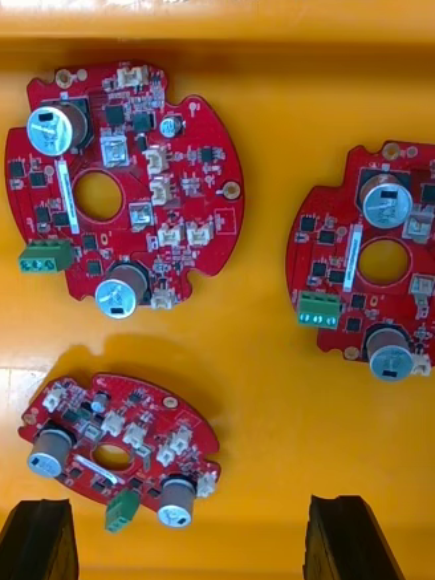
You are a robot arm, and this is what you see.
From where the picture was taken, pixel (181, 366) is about 23.4 centimeters away.
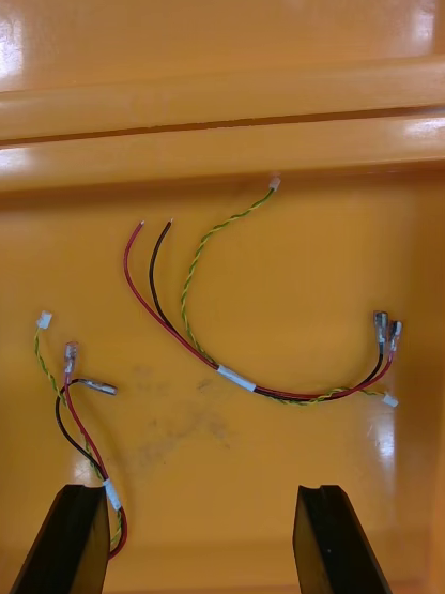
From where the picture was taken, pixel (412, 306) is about 23.0 centimeters away.
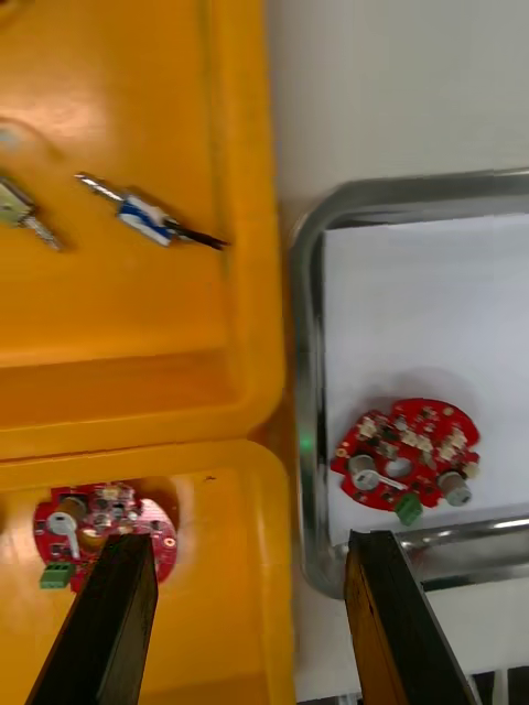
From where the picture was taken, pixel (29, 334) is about 23.5 centimeters away.
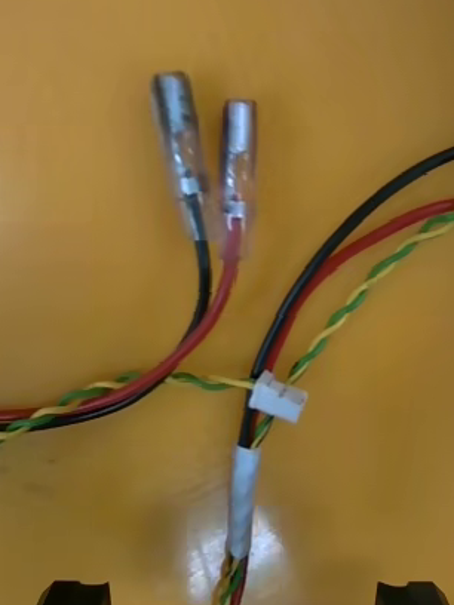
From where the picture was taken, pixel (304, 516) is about 11.0 centimeters away.
